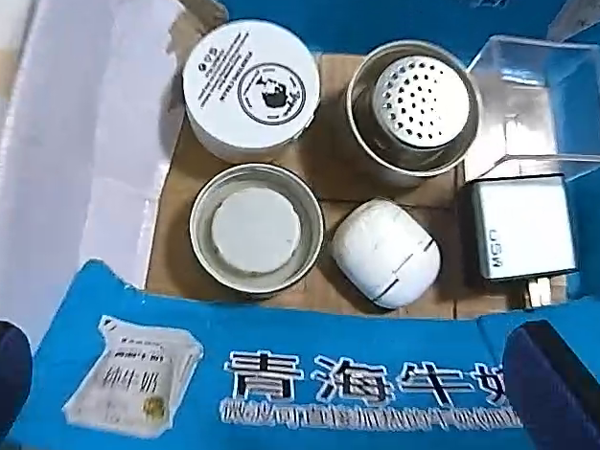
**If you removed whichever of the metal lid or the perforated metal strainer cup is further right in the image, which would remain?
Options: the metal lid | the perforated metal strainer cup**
the metal lid

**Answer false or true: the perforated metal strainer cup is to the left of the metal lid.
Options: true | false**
false

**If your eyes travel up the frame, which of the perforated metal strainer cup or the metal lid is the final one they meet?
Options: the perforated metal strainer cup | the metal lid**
the perforated metal strainer cup

